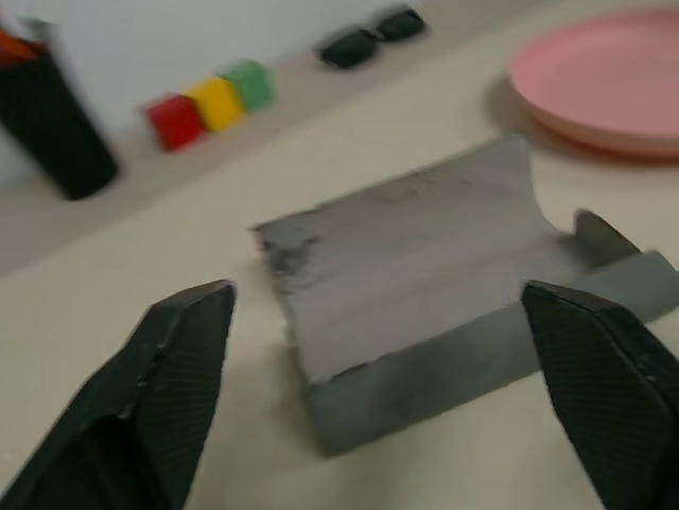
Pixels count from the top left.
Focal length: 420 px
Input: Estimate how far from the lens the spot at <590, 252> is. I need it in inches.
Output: 8
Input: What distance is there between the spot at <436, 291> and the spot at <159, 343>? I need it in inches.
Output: 7
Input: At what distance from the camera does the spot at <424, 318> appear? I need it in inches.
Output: 8
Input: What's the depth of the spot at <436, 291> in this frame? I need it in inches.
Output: 9
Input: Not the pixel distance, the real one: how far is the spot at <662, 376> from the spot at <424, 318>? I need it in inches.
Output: 6
